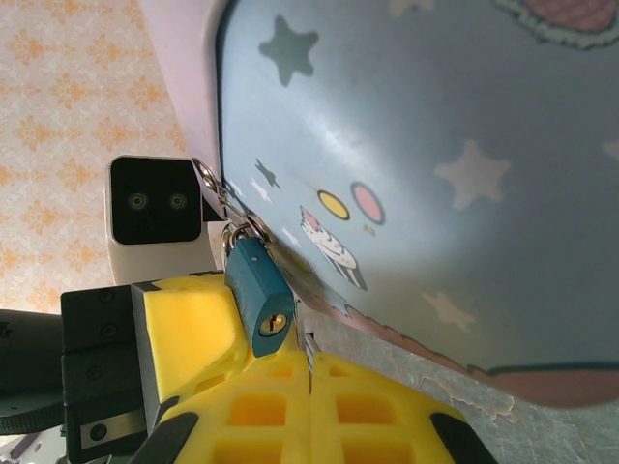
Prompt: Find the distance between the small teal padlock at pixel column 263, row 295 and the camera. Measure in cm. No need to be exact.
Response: 10

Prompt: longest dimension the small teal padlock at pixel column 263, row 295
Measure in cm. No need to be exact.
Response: 3

